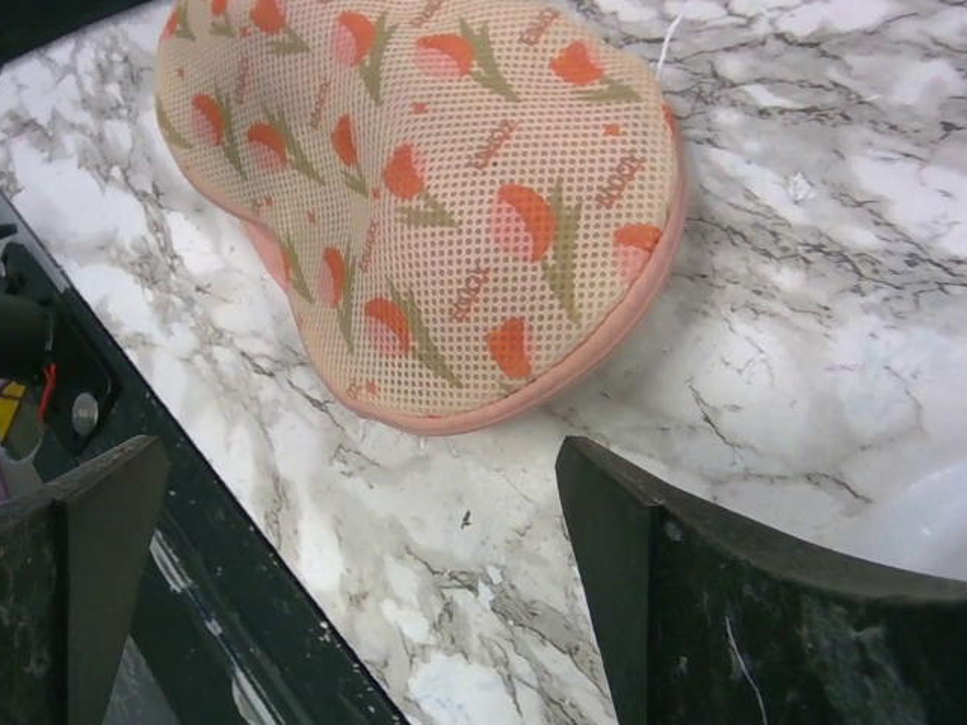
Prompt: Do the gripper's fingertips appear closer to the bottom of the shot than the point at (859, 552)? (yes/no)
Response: No.

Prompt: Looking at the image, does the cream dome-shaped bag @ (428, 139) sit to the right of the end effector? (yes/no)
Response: yes

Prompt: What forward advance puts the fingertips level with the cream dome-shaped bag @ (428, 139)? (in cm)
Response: The cream dome-shaped bag @ (428, 139) is 14.4 centimetres ahead.

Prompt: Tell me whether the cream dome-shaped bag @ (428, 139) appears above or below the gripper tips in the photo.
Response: In the photo, the cream dome-shaped bag @ (428, 139) is above the gripper tips.

